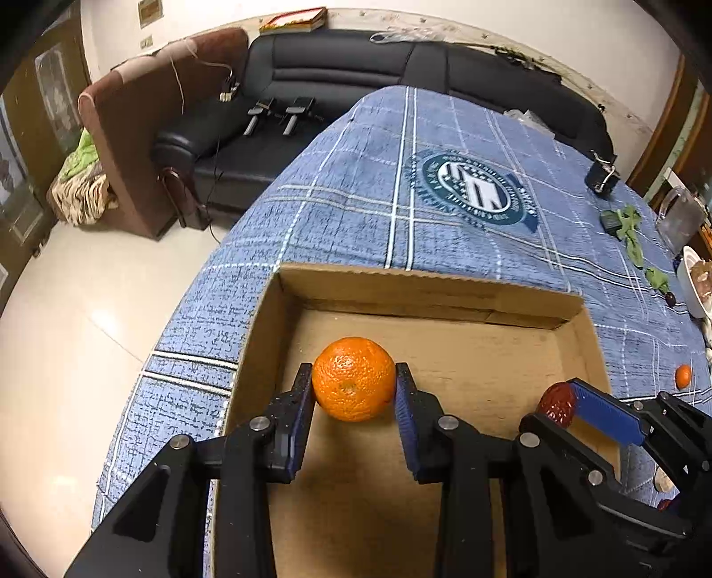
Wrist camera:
(1) Depth reading at the surface at 488,462, in cm?
Solution: 6.3 centimeters.
(2) So how far away from us is the surface at 305,315 in this picture, in cm?
Solution: 16.1 centimeters.
(3) Tell me whether the surface at 301,162 is closer to the camera than the surface at 370,291.
Solution: No.
(4) So how far away from us is the surface at 511,285 in this picture, in cm?
Solution: 13.9 centimeters.
